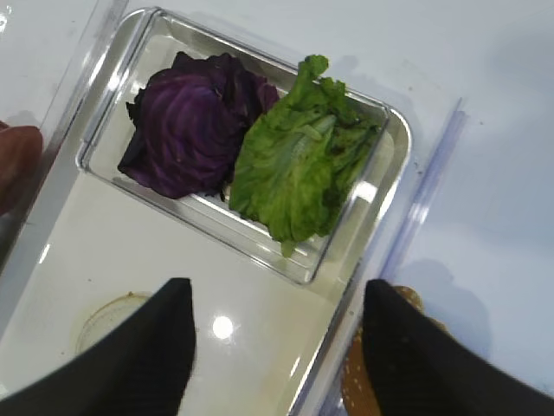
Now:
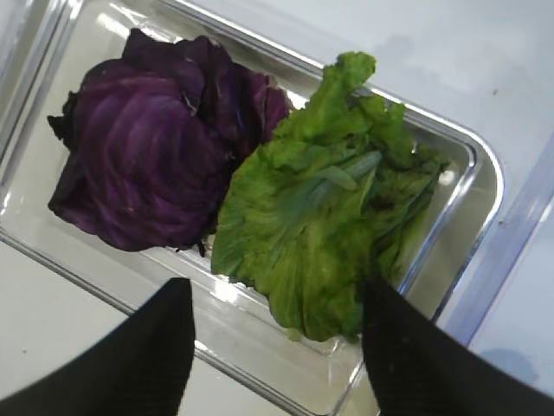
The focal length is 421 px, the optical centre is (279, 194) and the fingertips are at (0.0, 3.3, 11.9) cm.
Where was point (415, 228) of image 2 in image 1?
[358, 166]
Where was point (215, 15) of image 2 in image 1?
[233, 40]
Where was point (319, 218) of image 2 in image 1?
[300, 164]
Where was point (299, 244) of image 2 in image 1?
[288, 183]
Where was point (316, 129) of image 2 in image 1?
[295, 100]
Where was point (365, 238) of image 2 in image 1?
[328, 170]
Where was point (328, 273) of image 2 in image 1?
[306, 197]
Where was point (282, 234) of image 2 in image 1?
[277, 176]
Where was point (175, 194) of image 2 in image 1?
[208, 149]
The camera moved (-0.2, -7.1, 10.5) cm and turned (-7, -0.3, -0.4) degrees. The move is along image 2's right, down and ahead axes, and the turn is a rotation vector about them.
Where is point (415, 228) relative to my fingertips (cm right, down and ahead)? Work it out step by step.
Same point in image 1: (358, 166)
Lens distortion: small
Without the rotation = (358, 166) rotated by (7, 0.3, 0.4) degrees = (362, 114)
Parallax in y = 114 - 228 = -114 px
Pixels from centre = 114 - 194 = -80 px
Depth = (focal length · move down - pixels from centre · move ahead) / parallax = (421 · (-7.1) - (-80) · 10.5) / (-114) = (-2989.1 - (-840)) / (-114) = -2149.1 / (-114) = 18.9 cm
Right of the camera = (x - centre x) · depth / focal length = (415 - 279) · 18.9 / 421 = 6.1 cm
Down from the camera = (y - centre y) · depth / focal length = (228 - 194) · 18.9 / 421 = 1.5 cm
Offset = (right, down, depth) - fingertips = (6.1, 1.5, 18.9) - (0.0, 3.3, 11.9) = (6.1, -1.8, 7.0) cm
Between the fingers? no
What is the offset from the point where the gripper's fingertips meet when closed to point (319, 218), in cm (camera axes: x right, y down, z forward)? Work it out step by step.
Same point in image 1: (300, 164)
Lens distortion: small
Without the rotation = (300, 164) rotated by (7, 0.3, 0.4) degrees = (303, 112)
Parallax in y = 112 - 218 = -106 px
Pixels from centre = 112 - 194 = -82 px
Depth = (focal length · move down - pixels from centre · move ahead) / parallax = (421 · (-7.1) - (-82) · 10.5) / (-106) = (-2989.1 - (-861)) / (-106) = -2128.1 / (-106) = 20.1 cm
Right of the camera = (x - centre x) · depth / focal length = (319 - 279) · 20.1 / 421 = 1.9 cm
Down from the camera = (y - centre y) · depth / focal length = (218 - 194) · 20.1 / 421 = 1.1 cm
Offset = (right, down, depth) - fingertips = (1.9, 1.1, 20.1) - (0.0, 3.3, 11.9) = (1.9, -2.2, 8.2) cm
Between the fingers? no
